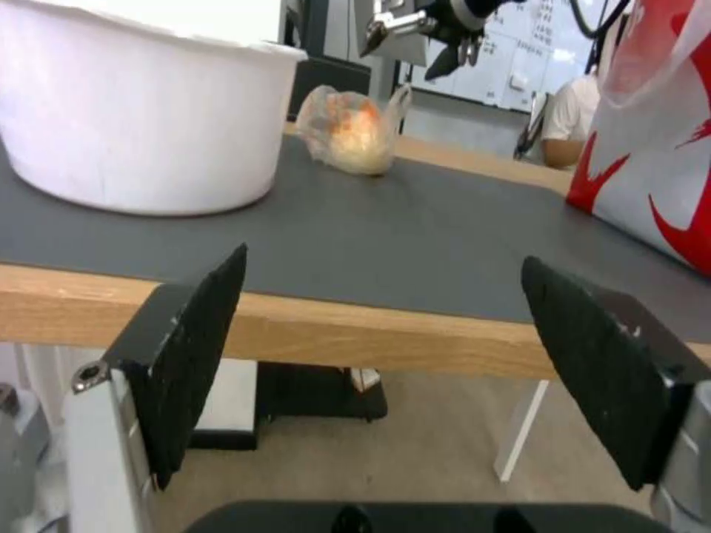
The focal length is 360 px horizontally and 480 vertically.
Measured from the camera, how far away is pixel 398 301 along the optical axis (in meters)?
0.23

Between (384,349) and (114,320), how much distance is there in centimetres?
14.2

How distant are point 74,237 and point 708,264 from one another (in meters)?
0.57

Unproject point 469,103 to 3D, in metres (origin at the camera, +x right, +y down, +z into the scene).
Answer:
(0.969, -1.056, 3.032)

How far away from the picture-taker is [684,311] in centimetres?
30.6

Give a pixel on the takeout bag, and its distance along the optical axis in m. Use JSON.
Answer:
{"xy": [652, 147], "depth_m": 0.421}

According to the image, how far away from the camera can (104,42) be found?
18.6 cm

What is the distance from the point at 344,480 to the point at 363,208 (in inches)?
35.31

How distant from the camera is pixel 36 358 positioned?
83.0 cm

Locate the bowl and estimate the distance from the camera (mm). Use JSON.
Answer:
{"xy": [140, 112], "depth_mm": 206}

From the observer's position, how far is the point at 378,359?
0.21 m

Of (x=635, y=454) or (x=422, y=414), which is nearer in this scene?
(x=635, y=454)

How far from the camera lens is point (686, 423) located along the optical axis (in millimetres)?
73

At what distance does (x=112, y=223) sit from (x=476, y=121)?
3.27m

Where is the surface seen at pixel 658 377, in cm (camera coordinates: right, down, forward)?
(6.4, 1.7, 7.5)

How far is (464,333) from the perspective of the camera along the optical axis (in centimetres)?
21.5

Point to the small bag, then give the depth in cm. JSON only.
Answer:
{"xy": [352, 136], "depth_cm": 41.4}

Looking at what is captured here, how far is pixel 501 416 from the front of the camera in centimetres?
143.0

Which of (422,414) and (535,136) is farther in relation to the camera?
(535,136)

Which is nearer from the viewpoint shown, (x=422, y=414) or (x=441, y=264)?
(x=441, y=264)
